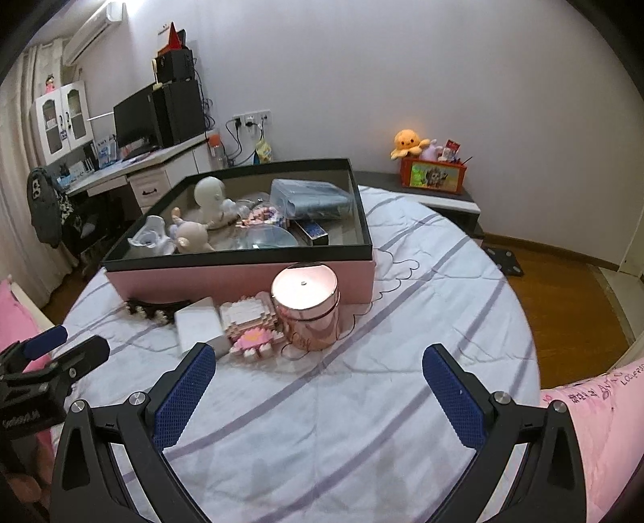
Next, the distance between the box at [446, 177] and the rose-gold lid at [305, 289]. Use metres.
1.208 metres
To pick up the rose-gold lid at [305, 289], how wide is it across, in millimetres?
43 millimetres
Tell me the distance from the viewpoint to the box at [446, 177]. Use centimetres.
104.6 centimetres
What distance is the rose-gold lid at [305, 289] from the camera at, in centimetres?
16.3 centimetres
